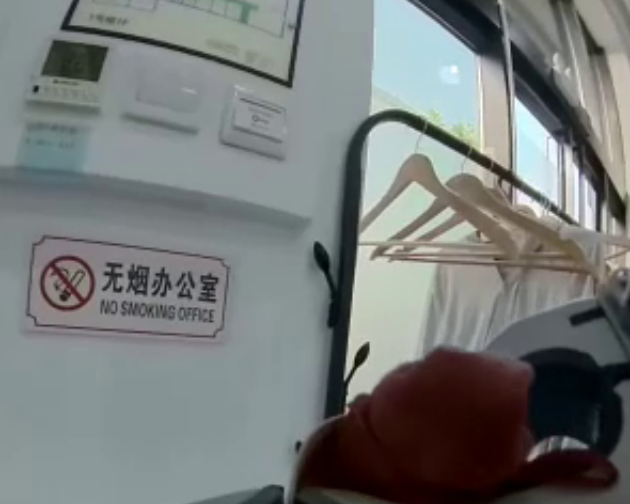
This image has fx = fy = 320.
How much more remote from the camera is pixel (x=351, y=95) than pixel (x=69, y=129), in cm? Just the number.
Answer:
21.5
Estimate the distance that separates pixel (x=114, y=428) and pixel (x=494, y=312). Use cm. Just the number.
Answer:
71.1
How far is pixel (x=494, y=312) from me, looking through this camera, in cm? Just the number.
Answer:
62.7
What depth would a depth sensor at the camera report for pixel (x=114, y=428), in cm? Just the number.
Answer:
31.5
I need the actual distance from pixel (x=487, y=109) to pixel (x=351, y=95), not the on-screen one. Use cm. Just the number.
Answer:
118.3
